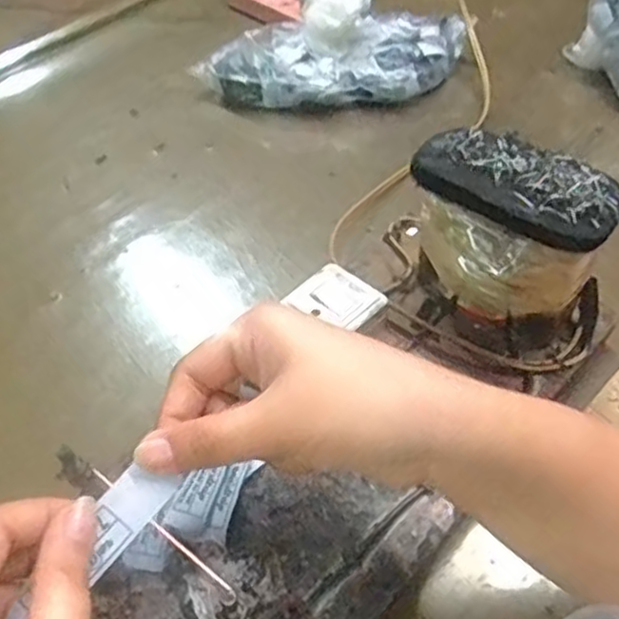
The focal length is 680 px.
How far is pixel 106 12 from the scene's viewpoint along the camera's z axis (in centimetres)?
76.8

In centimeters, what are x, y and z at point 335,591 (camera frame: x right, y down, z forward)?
(1.1, 12.6, 30.2)

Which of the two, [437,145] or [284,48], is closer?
[437,145]

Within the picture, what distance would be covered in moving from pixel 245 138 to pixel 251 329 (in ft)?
1.235

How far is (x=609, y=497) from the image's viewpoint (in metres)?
0.236

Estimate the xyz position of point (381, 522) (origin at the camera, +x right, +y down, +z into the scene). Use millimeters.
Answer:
(34, 101, 321)

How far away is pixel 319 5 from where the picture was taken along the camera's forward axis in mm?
592

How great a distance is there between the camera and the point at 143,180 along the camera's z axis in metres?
0.563

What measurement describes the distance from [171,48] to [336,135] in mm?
221

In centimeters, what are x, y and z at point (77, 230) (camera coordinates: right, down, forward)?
(-17.8, -6.0, 52.3)

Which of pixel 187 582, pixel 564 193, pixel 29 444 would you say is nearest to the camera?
pixel 187 582

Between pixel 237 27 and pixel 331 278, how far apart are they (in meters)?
0.413

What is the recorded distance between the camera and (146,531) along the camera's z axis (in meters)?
0.318

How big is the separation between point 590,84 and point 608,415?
0.354 meters

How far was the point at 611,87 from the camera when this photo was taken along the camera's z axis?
58.6cm

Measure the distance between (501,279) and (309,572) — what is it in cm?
17.0

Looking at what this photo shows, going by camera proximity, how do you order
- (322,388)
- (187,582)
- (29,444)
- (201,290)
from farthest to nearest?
1. (201,290)
2. (29,444)
3. (187,582)
4. (322,388)

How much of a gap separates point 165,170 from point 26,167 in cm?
12.1

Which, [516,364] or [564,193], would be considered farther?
[516,364]

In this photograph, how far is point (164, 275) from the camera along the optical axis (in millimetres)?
483

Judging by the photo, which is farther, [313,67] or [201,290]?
[313,67]

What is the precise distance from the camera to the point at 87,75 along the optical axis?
0.665 metres

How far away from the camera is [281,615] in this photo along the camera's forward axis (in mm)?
295
